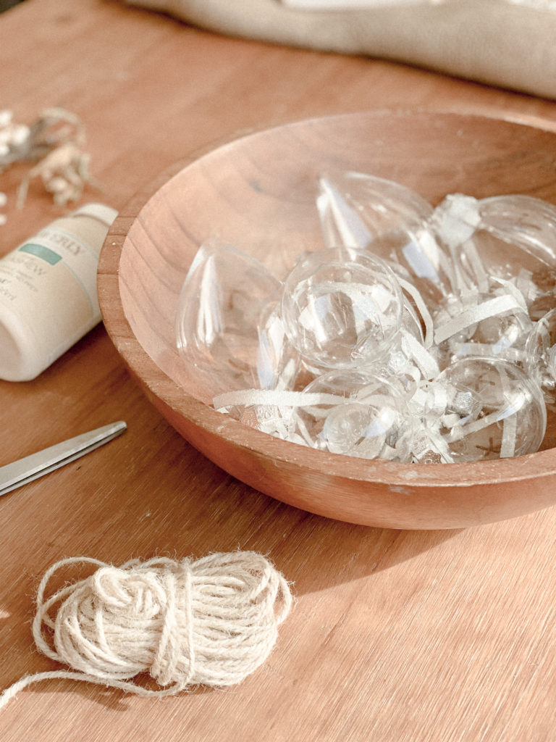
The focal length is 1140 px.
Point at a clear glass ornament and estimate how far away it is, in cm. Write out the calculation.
Location: (226, 318)
Endpoints: (219, 241), (234, 388)
Size in pixels = sqrt((234 - 219)^2 + (388 - 241)^2) = 148 px
Real size ≈ 7.8 cm
Distance = focal length * real size / size in pixels = 1140 * 7.8 / 148 = 60.1 cm
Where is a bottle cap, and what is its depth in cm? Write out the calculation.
Location: (97, 212)
Endpoints: (73, 211), (117, 215)
Size in pixels = sqrt((117 - 73)^2 + (215 - 211)^2) = 44 px
Real size ≈ 2.7 cm
Distance = focal length * real size / size in pixels = 1140 * 2.7 / 44 = 70.0 cm
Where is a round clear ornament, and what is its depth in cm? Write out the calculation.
Location: (341, 308)
Endpoints: (298, 259), (382, 356)
Size in pixels = sqrt((382 - 298)^2 + (356 - 259)^2) = 128 px
Real size ≈ 6.3 cm
Distance = focal length * real size / size in pixels = 1140 * 6.3 / 128 = 56.1 cm
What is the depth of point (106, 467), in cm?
59.5
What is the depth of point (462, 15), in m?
0.838
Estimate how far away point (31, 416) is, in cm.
62.1
